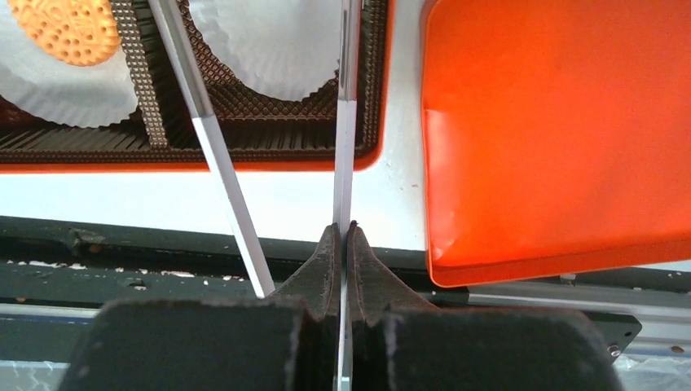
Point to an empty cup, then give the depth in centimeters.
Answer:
(278,41), 18.0 centimeters

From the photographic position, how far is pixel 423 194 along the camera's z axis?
0.242 metres

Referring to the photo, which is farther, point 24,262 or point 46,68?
point 24,262

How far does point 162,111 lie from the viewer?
160 mm

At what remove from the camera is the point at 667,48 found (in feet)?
0.641

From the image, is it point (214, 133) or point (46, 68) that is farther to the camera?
point (46, 68)

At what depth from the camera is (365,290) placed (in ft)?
0.274

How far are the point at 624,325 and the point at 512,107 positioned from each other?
0.244 metres

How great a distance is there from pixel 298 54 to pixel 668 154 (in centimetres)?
24.9

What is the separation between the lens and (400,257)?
0.275 meters

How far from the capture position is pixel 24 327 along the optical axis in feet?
0.942

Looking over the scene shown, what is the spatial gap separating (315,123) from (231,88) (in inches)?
1.97

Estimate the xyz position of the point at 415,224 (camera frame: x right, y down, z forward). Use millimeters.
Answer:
(49, 21, 256)

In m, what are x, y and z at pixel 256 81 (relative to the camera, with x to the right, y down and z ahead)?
(-0.050, -0.062, 0.190)

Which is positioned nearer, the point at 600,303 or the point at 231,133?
the point at 231,133

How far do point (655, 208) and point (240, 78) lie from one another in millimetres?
302

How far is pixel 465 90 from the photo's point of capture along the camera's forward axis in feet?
0.670

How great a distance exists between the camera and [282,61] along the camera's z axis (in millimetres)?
185
